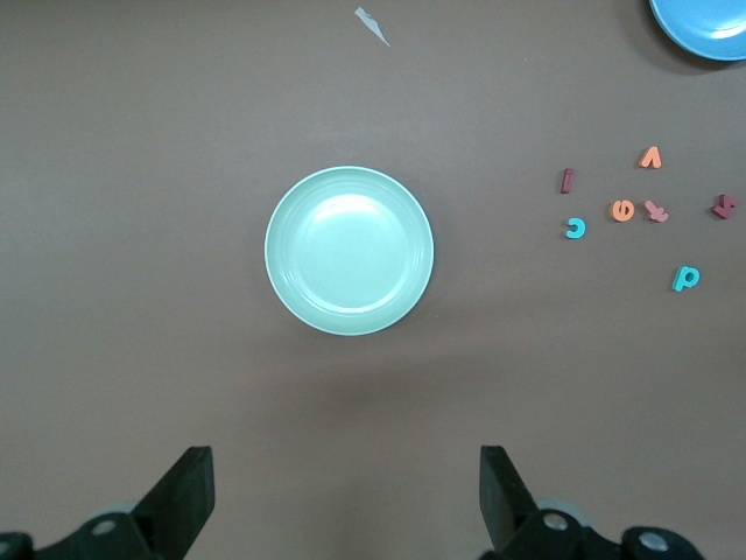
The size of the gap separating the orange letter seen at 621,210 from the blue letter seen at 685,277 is 0.091 m.
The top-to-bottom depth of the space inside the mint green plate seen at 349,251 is 0.020 m.
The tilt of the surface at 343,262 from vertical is 89 deg.
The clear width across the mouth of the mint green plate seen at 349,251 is 0.186 m.
